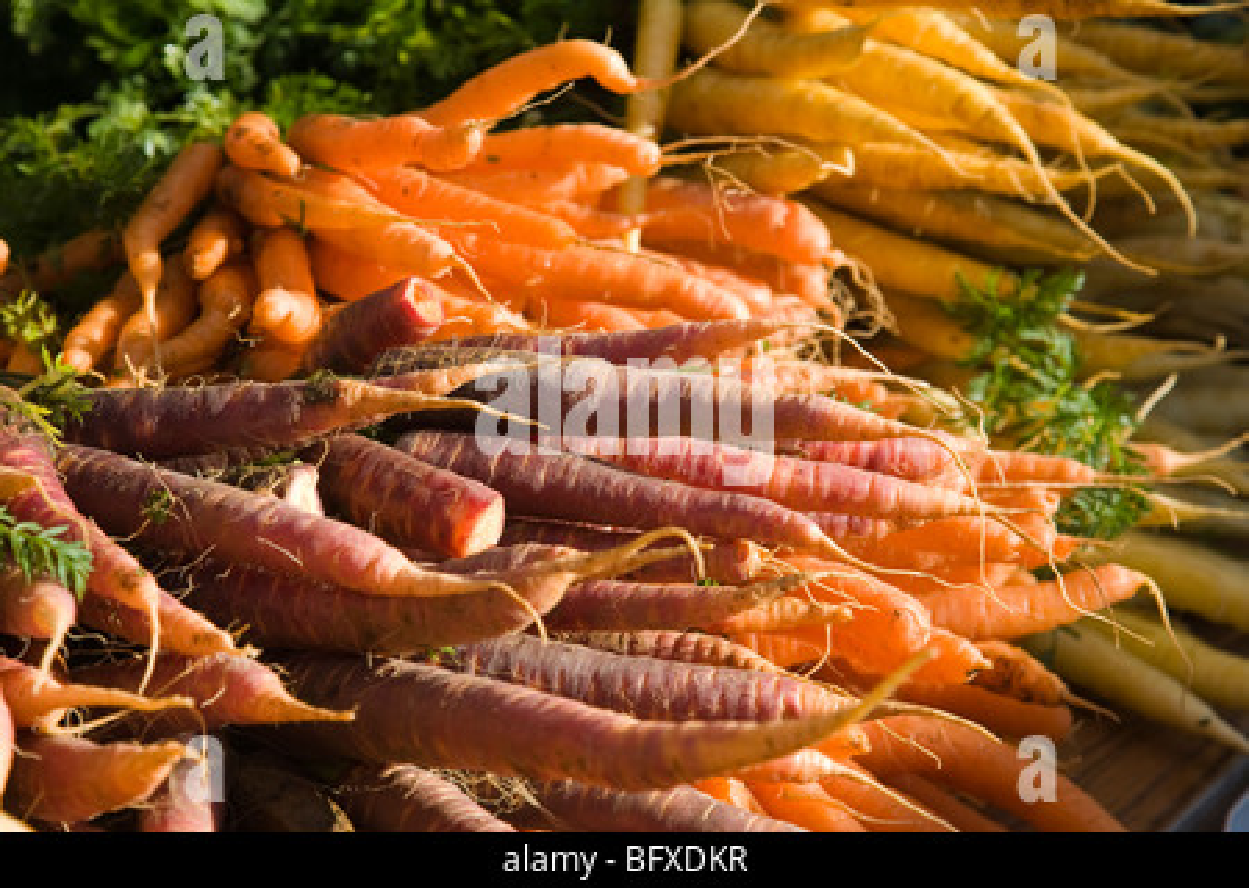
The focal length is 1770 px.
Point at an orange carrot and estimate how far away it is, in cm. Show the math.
Location: (600, 278)
Endpoints: (451, 234), (748, 309)
Apparent size = sqrt((748 - 451)^2 + (309 - 234)^2) = 306 px
Physical size: about 11.2 cm
Distance = focal length * physical size / apparent size = 1770 * 11.2 / 306 = 64.8 cm
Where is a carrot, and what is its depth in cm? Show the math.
Location: (534, 717)
Endpoints: (295, 689), (845, 722)
Apparent size = sqrt((845 - 295)^2 + (722 - 689)^2) = 551 px
Physical size: about 14.6 cm
Distance = focal length * physical size / apparent size = 1770 * 14.6 / 551 = 46.9 cm
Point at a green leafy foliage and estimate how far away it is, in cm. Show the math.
Location: (1050, 392)
Endpoints: (989, 281), (1122, 531)
Apparent size = sqrt((1122 - 989)^2 + (531 - 281)^2) = 283 px
Physical size: about 11.4 cm
Distance = focal length * physical size / apparent size = 1770 * 11.4 / 283 = 71.3 cm
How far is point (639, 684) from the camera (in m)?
0.500
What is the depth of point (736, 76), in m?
0.714
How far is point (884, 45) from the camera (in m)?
0.716
